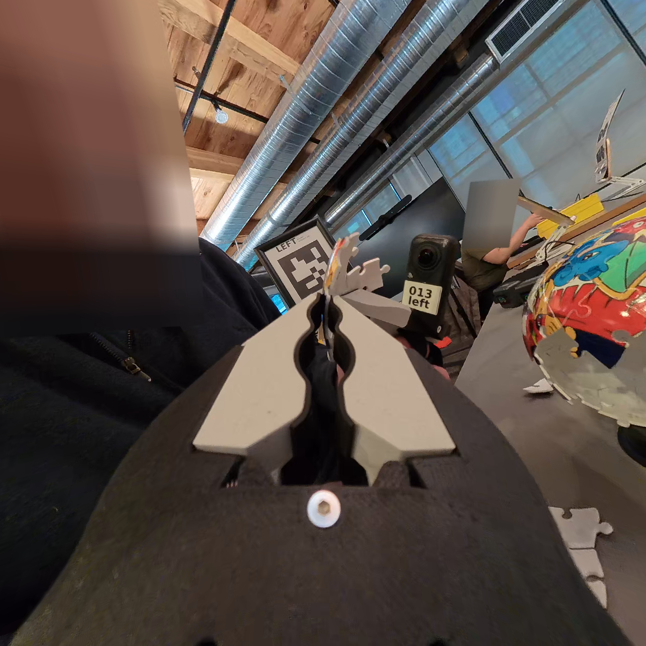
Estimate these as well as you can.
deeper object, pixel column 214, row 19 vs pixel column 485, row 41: pixel column 485, row 41
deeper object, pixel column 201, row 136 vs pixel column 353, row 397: pixel column 201, row 136
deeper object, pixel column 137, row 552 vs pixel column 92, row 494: pixel column 92, row 494
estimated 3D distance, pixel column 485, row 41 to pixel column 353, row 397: 4.9 m
